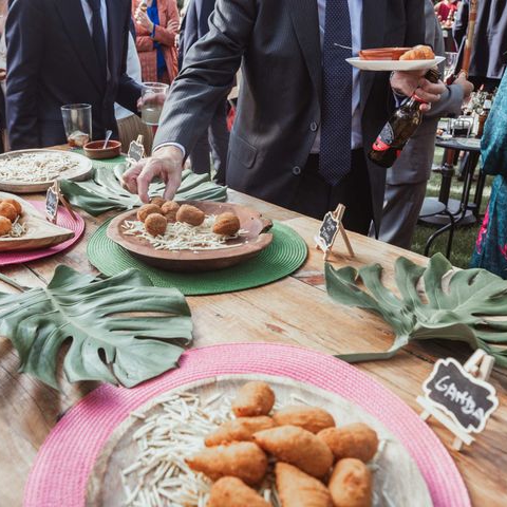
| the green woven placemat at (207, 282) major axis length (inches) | 14.6 |
